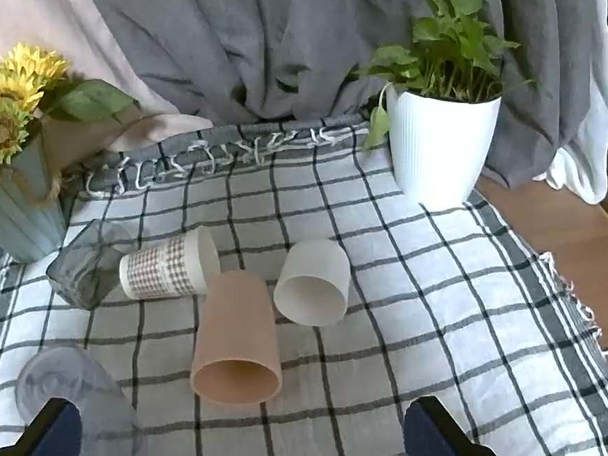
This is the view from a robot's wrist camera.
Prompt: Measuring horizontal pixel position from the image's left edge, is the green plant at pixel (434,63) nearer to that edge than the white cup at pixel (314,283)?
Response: no

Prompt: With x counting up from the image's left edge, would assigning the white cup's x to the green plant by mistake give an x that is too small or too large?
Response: too small

